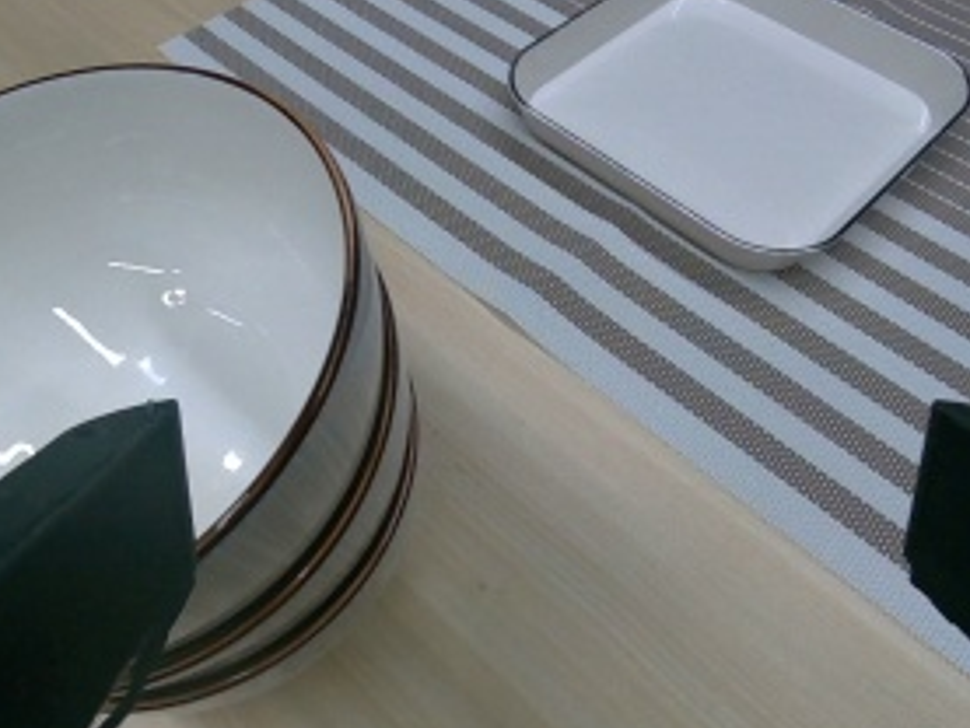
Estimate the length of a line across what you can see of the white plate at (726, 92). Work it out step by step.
Physical size: about 14.7 cm
Edge pixels: (605, 3), (881, 189)
Size in pixels = sqrt((881 - 605)^2 + (189 - 3)^2) = 333 px
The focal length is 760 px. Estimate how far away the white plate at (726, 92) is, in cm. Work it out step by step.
Distance = focal length * physical size / size in pixels = 760 * 14.7 / 333 = 33.5 cm
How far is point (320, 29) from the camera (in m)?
0.363
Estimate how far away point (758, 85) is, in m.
0.334
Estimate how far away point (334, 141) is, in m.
0.322
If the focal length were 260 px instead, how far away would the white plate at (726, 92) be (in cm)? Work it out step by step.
Distance = focal length * physical size / size in pixels = 260 * 14.7 / 333 = 11.5 cm
